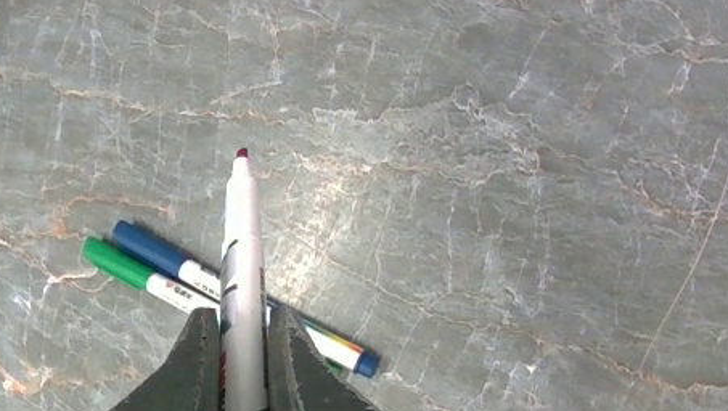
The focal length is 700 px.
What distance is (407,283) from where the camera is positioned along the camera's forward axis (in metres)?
0.295

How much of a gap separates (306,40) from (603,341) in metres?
0.174

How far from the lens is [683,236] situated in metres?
0.270

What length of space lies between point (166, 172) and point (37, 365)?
12.8 cm

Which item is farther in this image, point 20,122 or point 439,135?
point 20,122

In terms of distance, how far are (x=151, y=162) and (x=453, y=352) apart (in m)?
0.167

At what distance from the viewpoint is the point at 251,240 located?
0.516ft

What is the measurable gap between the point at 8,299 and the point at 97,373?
70 mm

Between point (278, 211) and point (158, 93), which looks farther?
point (158, 93)

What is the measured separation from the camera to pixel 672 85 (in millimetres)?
274

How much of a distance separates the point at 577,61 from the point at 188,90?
0.171 metres

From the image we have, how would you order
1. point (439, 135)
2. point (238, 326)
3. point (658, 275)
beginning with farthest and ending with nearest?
point (439, 135)
point (658, 275)
point (238, 326)

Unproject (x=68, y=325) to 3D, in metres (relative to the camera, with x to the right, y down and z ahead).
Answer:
(-0.154, 0.062, 0.341)

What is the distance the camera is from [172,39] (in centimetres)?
33.2

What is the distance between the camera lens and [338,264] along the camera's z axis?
0.996ft

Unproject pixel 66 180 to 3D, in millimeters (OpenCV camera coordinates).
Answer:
(-156, -13, 346)

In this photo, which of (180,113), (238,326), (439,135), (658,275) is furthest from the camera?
(180,113)

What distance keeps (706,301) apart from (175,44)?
249 mm

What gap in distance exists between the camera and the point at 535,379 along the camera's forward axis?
0.917 feet

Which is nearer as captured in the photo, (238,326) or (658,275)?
(238,326)

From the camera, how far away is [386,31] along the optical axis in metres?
0.304

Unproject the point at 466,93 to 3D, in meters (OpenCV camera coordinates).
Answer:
(0.040, -0.045, 0.293)

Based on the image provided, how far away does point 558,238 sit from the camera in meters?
0.281
